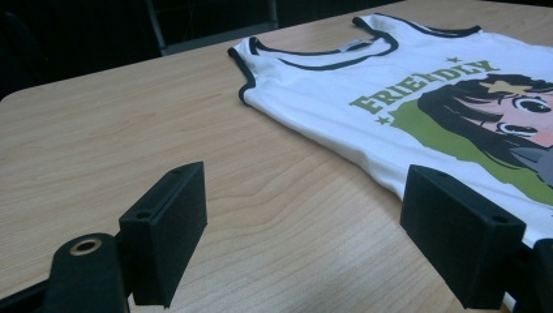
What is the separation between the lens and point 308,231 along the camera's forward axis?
0.508 feet

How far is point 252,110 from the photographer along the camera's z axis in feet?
0.896

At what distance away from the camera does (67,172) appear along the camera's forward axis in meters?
0.219

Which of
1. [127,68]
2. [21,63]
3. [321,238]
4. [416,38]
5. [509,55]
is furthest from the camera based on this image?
[21,63]

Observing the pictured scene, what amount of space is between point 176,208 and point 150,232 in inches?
0.51

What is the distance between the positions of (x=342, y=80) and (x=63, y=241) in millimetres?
272

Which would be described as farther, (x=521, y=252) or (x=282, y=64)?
(x=282, y=64)

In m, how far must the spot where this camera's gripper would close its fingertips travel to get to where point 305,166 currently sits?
0.087

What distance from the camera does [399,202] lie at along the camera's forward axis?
165 millimetres

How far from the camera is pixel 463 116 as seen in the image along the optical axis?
0.739 feet

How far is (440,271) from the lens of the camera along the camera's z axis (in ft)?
0.264

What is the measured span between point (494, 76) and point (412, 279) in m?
0.254

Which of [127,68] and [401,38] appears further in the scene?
[127,68]

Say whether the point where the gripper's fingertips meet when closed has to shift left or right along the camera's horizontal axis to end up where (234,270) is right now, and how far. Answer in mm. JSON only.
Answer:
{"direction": "left", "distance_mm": 31}

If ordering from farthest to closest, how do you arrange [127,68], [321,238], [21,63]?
[21,63]
[127,68]
[321,238]

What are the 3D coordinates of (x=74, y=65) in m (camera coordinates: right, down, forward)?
(-1.058, -0.479, 1.478)

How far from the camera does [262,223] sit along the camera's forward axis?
162mm

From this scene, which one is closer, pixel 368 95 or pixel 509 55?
pixel 368 95

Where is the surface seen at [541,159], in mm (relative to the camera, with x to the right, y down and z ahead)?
(169, 2, 178)

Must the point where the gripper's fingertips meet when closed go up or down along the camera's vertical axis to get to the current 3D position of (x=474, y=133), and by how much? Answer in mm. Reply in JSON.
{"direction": "up", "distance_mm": 24}

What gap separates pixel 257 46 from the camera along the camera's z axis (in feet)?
1.325

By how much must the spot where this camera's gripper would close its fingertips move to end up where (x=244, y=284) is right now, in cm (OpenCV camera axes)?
(-2.5, 5.4, 2.1)

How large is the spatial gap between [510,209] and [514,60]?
242mm

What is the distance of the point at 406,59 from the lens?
1.087 feet

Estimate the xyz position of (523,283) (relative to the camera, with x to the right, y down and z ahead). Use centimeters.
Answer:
(5.4, 2.8, 6.1)

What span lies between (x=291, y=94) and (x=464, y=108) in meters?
0.151

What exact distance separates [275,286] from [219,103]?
0.668 ft
